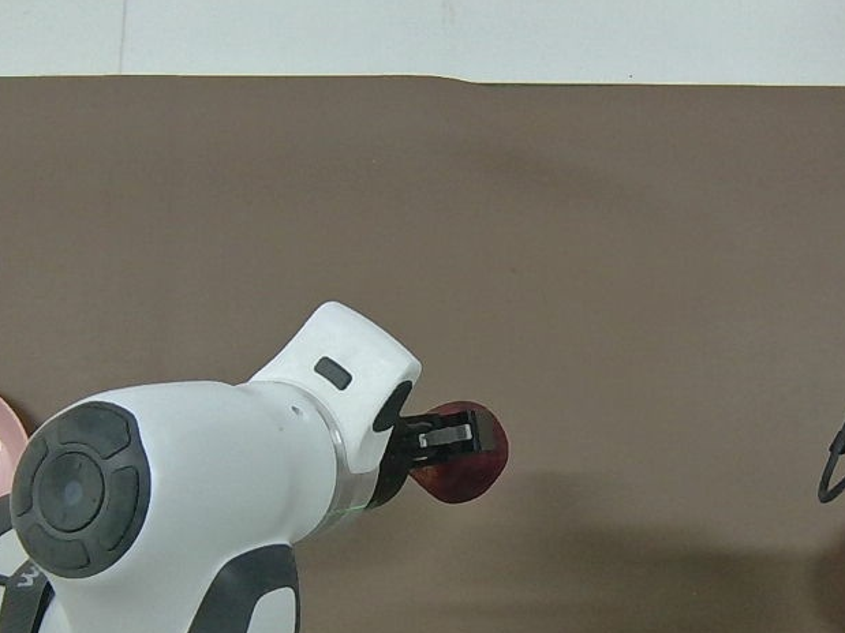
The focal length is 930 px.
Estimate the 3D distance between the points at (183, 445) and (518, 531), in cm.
51.2
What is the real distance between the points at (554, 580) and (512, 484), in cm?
9.7
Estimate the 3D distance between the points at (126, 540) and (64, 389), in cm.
58.1
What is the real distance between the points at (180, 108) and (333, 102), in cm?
15.2
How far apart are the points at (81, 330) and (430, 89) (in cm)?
41.0
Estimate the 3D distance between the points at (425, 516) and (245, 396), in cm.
43.5
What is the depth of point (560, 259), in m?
0.908
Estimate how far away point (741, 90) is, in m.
0.932
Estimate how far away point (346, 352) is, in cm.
50.2
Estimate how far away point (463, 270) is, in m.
0.903
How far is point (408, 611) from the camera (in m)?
0.858
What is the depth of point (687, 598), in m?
0.862
